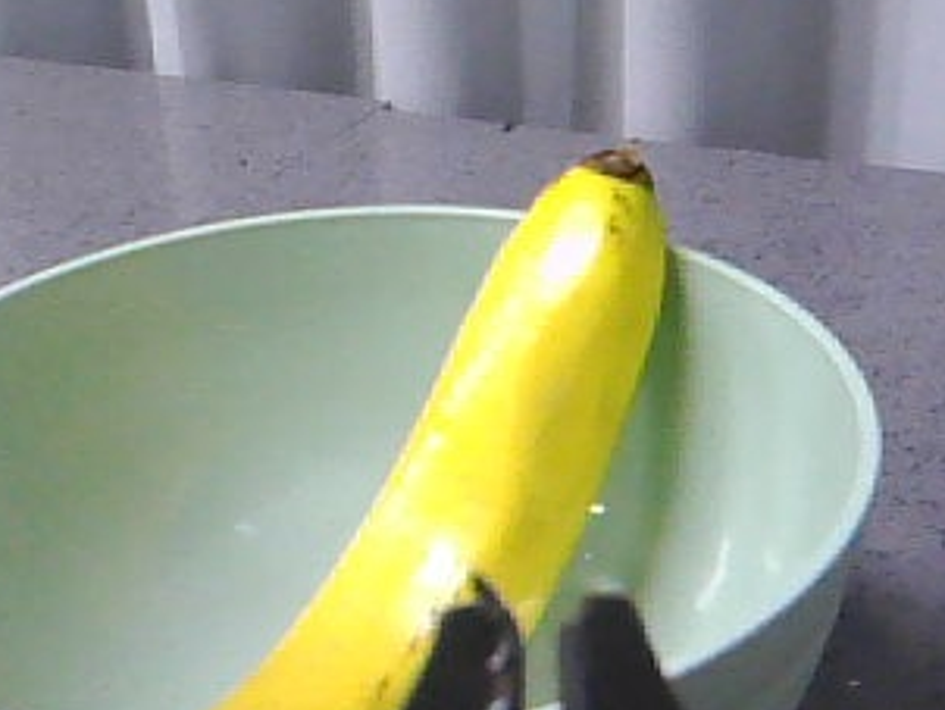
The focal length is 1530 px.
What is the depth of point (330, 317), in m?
0.374
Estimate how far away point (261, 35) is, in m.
0.803
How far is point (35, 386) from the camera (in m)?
0.343
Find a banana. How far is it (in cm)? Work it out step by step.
Position in the image: (499, 473)
Edges: (401, 448), (566, 561)
Size in the image = sqrt((566 - 401)^2 + (561 - 448)^2) = 200 px
Actual size ≈ 4.2 cm
Depth = focal length * actual size / size in the image = 1530 * 4.2 / 200 = 32.1 cm
